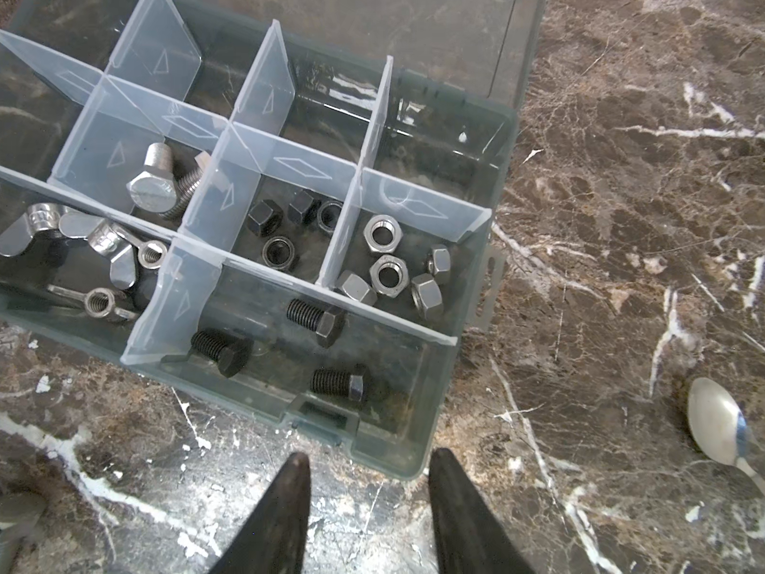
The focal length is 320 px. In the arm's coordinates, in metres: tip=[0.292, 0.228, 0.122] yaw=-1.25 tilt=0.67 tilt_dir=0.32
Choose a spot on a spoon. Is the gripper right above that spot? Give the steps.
Spoon: pixel (721, 427)
Spot straight below the gripper: (368, 406)
Gap right in the image: about 0.214 m
Gap up in the image: about -0.011 m
Image right, in the arm's axes = (cos(yaw), sin(yaw)) = (cos(-1.25), sin(-1.25)) = (0.315, -0.949)
Image up, in the arm's axes = (-sin(yaw), cos(yaw)) = (0.949, 0.315)
Move = gap right * image right + gap up * image up = 0.214 * (0.315, -0.949) + (-0.011) * (0.949, 0.315) = (0.057, -0.207) m
Target = tip + move = (0.292, 0.228) + (0.057, -0.207) = (0.349, 0.021) m
Distance to move = sqrt(0.057^2 + (-0.207)^2) = 0.215 m
Lined up (within 0.02 m)? 0.215 >= 0.02, so no
